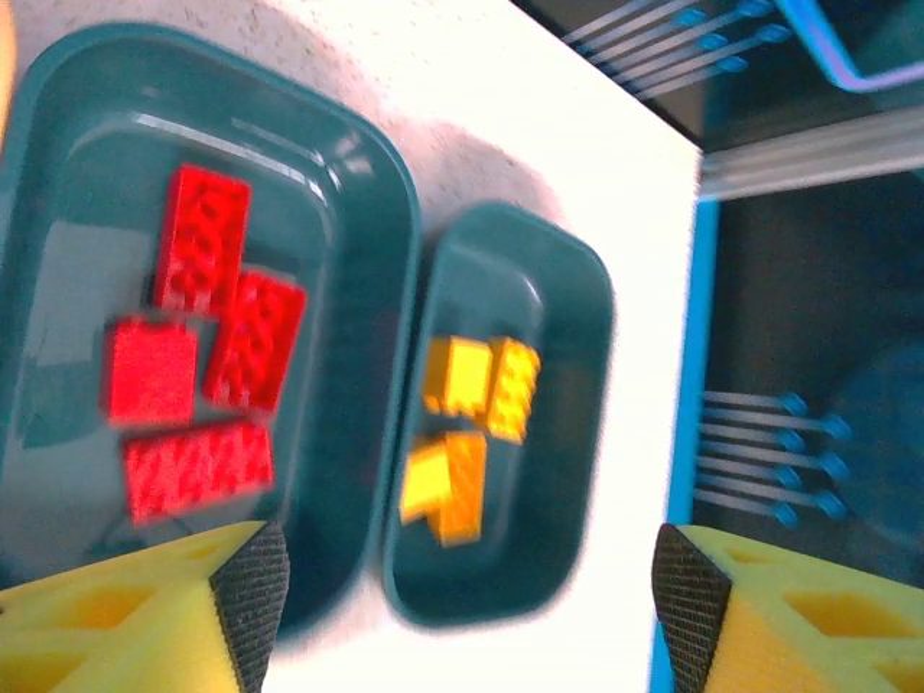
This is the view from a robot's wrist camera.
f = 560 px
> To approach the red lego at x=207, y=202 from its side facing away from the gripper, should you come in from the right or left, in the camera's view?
left
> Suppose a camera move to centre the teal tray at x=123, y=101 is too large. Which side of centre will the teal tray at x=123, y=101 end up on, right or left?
right
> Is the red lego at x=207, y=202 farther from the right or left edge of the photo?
right
